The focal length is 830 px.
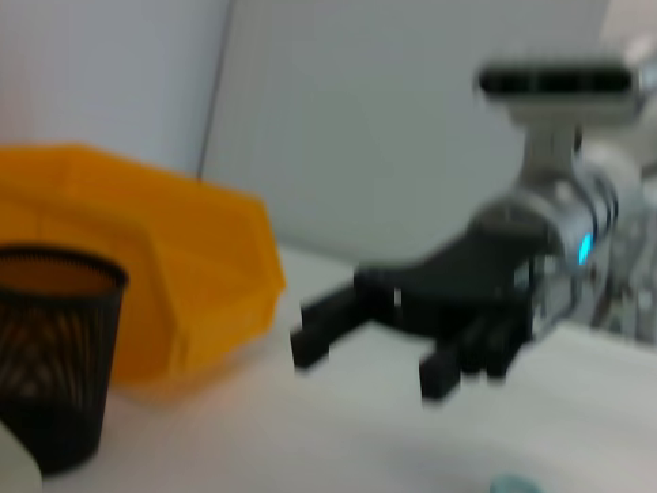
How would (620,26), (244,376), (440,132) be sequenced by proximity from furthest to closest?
(620,26) > (440,132) > (244,376)

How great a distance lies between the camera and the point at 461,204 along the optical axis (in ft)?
2.990

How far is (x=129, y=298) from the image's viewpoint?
1.668ft

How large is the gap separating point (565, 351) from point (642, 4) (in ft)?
7.004

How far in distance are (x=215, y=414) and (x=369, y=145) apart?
46.6 cm

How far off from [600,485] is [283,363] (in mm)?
238

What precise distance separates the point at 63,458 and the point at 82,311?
0.085m

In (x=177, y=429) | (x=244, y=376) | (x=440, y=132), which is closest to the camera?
(x=177, y=429)

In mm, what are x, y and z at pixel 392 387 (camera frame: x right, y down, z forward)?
(49, 108, 633)

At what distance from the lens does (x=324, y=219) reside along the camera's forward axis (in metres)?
0.957

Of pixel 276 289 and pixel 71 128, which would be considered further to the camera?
pixel 71 128

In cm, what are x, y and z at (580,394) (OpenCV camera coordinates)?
(20.9, 12.3, 69.9)

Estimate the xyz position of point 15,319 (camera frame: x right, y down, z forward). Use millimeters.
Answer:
(-150, 35, 397)

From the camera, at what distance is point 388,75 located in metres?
0.905

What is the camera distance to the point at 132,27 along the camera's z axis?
760mm

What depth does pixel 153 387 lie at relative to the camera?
1.806 ft

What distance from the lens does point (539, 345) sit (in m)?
0.800

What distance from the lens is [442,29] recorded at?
2.885 ft

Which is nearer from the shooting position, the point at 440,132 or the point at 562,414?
the point at 562,414

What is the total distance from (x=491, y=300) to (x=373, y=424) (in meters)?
0.211

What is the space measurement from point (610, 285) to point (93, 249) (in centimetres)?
220.3

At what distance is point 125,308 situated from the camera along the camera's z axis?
511 millimetres

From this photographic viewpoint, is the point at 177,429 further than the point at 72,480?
Yes
